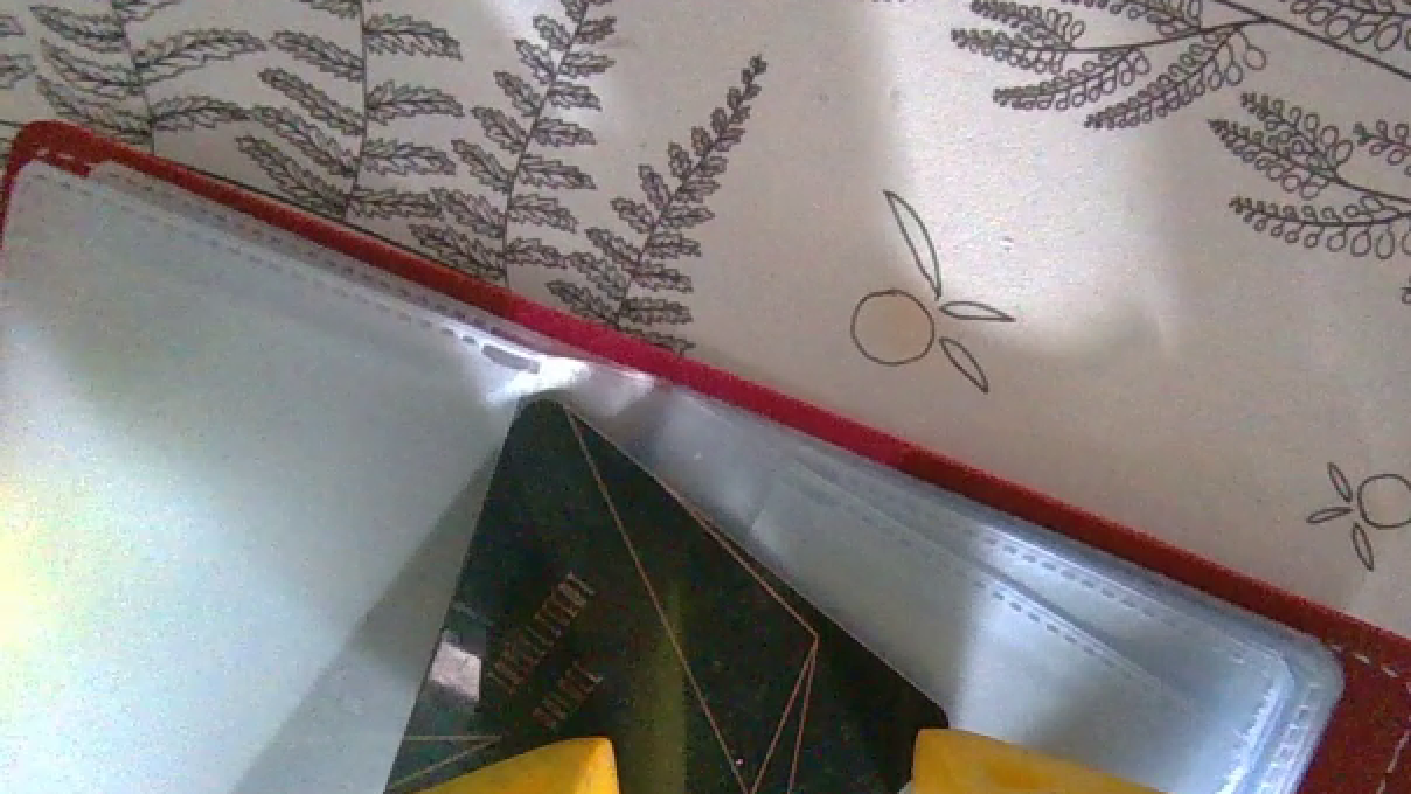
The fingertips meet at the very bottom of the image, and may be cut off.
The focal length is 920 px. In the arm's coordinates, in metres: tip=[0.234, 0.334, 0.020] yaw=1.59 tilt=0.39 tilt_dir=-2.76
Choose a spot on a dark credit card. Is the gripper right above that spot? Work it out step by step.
Dark credit card: at (643, 648)
Where the gripper would land: (766, 783)
Offset right in the picture ~ -0.013 m
Offset up in the picture ~ 0.013 m
Picture right, in the arm's axes = (cos(yaw), sin(yaw)) = (cos(1.59), sin(1.59)) = (-0.019, 1.000)
Picture up, in the arm's axes = (-sin(yaw), cos(yaw)) = (-1.000, -0.019)
Move = offset right * picture right + offset up * picture up = -0.013 * (-0.019, 1.000) + 0.013 * (-1.000, -0.019) = (-0.013, -0.013) m
New position = tip + move = (0.234, 0.334) + (-0.013, -0.013) = (0.221, 0.321) m
Distance to move = sqrt((-0.013)**2 + (-0.013)**2) = 0.018 m
Lined up (within 0.02 m)? 0.018 < 0.02, so yes
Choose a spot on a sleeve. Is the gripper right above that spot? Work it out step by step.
Sleeve: at (1052, 601)
Where the gripper would land: (766, 783)
Offset right in the picture ~ 0.028 m
Offset up in the picture ~ 0.018 m
Picture right, in the arm's axes = (cos(yaw), sin(yaw)) = (cos(1.59), sin(1.59)) = (-0.019, 1.000)
Picture up, in the arm's axes = (-sin(yaw), cos(yaw)) = (-1.000, -0.019)
Move = offset right * picture right + offset up * picture up = 0.028 * (-0.019, 1.000) + 0.018 * (-1.000, -0.019) = (-0.019, 0.028) m
New position = tip + move = (0.234, 0.334) + (-0.019, 0.028) = (0.215, 0.362) m
Distance to move = sqrt((-0.019)**2 + 0.028**2) = 0.034 m
Lined up (within 0.02 m)? 0.034 >= 0.02, so no
